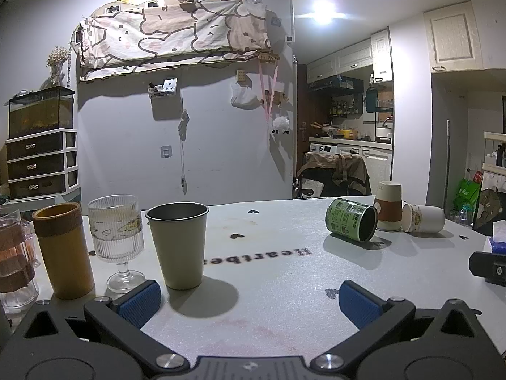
Camera-to-upright beige metal cup located at (180, 245) range?
[A] 4.2 in [B] 8.8 in [C] 12.8 in [D] 6.1 in

C

I'm about to grab the upright beige metal cup located at (180, 245). How wide is it?
[A] 0.3 in [B] 2.6 in [C] 0.6 in [D] 1.3 in

B

Next: overall length of the upright beige metal cup located at (180, 245).
[A] 2.8 in [B] 1.6 in [C] 4.8 in [D] 0.9 in

C

I'd like to know the distance between the bamboo cup located at (62, 249) and the upright beige metal cup located at (180, 245).
[A] 3.2 in [B] 6.3 in

B

